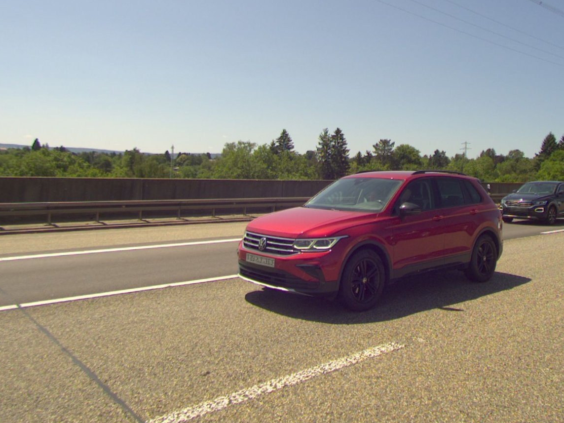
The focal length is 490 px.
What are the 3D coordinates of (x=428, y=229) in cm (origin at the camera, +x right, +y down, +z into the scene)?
(189, 23, 628)

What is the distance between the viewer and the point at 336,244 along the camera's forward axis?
18.0 feet

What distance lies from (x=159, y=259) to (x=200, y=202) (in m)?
7.85

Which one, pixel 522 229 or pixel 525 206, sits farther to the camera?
pixel 525 206

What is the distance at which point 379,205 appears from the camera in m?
7.39

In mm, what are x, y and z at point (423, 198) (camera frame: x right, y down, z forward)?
(2008, -182, 6879)

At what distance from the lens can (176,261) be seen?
8.93m

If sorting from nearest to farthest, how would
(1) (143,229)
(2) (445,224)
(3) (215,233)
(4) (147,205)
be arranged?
1. (2) (445,224)
2. (3) (215,233)
3. (1) (143,229)
4. (4) (147,205)

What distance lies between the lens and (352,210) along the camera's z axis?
608cm

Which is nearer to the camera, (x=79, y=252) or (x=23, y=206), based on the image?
(x=79, y=252)

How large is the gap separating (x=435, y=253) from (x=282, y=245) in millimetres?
2057

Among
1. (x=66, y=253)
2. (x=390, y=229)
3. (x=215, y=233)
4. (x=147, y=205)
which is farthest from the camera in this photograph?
(x=147, y=205)

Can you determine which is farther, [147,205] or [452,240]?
[147,205]

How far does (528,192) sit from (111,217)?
14705mm

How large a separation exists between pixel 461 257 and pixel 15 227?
38.9ft

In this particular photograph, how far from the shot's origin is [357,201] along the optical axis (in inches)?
308

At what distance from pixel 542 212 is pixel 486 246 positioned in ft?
35.8

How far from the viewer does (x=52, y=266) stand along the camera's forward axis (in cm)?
841

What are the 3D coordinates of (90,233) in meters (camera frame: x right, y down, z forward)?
(-5.16, 0.54, 13.52)

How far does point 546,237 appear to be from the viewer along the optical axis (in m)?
12.8

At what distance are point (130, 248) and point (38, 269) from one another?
2.93 m

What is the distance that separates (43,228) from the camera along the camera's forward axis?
13682 mm

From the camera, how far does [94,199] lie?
16.0 m
